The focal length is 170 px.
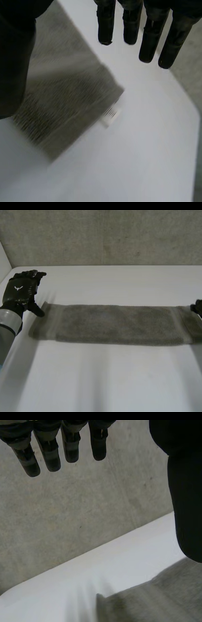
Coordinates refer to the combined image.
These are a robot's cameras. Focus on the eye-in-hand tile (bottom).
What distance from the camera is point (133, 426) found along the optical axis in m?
0.65

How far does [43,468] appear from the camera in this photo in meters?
0.59

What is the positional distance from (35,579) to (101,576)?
1.009ft

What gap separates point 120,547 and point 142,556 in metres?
0.14

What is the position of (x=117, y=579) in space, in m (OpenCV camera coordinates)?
(0.035, 0.125, 0.352)

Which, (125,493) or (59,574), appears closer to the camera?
(59,574)

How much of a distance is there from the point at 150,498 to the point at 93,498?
238 mm

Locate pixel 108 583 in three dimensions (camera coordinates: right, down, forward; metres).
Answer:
(0.016, 0.132, 0.350)

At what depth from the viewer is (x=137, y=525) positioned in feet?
2.23

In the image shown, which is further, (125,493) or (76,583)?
(125,493)

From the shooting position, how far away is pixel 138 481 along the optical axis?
670mm

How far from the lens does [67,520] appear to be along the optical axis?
2.046 ft

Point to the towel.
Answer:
(180,596)

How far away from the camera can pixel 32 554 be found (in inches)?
23.85

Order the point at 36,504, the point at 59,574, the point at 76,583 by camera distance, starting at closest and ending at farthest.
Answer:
the point at 76,583, the point at 59,574, the point at 36,504

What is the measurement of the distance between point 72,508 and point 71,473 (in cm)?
12.8

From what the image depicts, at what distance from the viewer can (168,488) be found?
2.303 feet

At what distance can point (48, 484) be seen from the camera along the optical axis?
601mm
